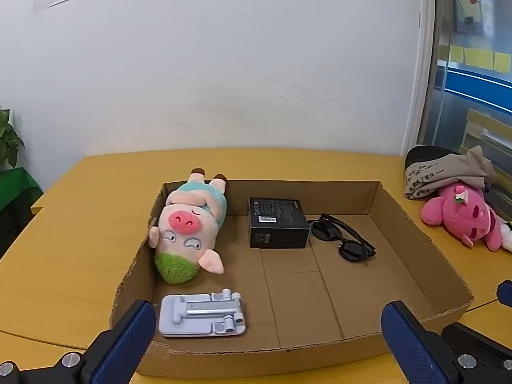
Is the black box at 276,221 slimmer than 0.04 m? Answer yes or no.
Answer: No.
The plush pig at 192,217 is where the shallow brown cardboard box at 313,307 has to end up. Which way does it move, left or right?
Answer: Left.
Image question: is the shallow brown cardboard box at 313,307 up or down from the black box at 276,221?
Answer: Down.
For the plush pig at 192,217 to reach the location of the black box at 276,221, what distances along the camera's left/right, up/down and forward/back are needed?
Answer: Right: 0.11 m, down: 0.01 m, forward: 0.11 m.
